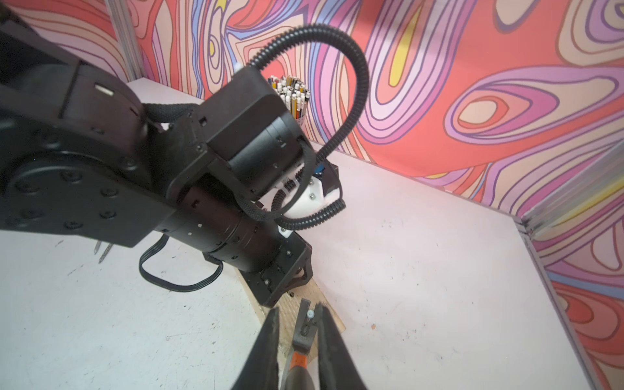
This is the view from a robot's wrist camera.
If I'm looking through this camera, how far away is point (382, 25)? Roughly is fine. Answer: Point (382, 25) has a depth from the camera of 45 centimetres.
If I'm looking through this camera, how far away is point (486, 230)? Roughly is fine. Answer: Point (486, 230) has a depth from the camera of 49 centimetres.
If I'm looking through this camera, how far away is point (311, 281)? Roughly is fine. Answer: Point (311, 281) has a depth from the camera of 30 centimetres.
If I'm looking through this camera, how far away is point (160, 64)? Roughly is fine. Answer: Point (160, 64) has a depth from the camera of 67 centimetres.
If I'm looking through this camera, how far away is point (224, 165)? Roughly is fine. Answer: Point (224, 165) has a depth from the camera of 14 centimetres.
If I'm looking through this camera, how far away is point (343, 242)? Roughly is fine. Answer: Point (343, 242) has a depth from the camera of 40 centimetres.
